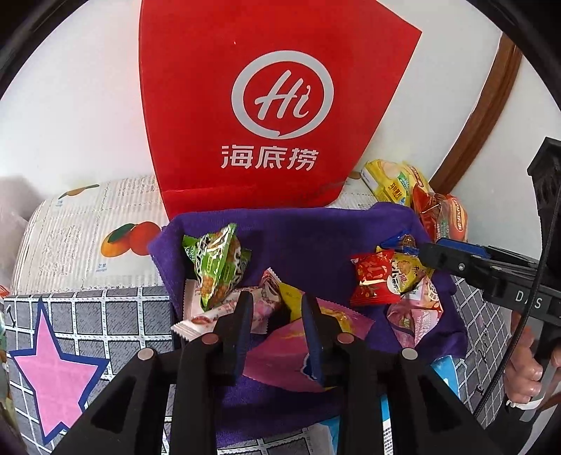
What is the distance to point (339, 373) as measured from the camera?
6.5cm

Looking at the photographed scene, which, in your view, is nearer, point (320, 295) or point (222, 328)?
point (222, 328)

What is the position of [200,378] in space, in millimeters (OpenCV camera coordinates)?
(-24, 43, 55)

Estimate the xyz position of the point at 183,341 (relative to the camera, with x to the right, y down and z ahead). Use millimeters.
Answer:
(-73, 78, 145)

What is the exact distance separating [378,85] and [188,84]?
160mm

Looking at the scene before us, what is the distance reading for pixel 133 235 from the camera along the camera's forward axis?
21.6cm

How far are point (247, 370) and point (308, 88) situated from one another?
0.213m

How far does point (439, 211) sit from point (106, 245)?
1.576ft

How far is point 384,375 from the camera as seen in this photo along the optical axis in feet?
0.206

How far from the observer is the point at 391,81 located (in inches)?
5.35

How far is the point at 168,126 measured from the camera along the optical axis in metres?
0.140

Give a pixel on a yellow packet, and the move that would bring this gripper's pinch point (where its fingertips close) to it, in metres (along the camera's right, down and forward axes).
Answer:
[293, 301], offset (0.014, 0.014, 0.043)

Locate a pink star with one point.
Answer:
[53, 371]

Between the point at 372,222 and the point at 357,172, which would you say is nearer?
the point at 372,222

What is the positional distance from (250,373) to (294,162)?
191 mm

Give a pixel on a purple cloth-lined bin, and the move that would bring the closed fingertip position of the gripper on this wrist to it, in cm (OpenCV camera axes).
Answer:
[316,224], offset (4.6, -5.6, 11.6)

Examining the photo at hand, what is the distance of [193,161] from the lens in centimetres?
17.9

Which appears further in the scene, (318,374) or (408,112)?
(408,112)

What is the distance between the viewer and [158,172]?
0.576 feet

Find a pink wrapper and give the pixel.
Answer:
[281, 357]

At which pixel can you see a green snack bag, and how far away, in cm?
[217,266], 15.6 cm

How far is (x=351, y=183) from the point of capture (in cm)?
36.0
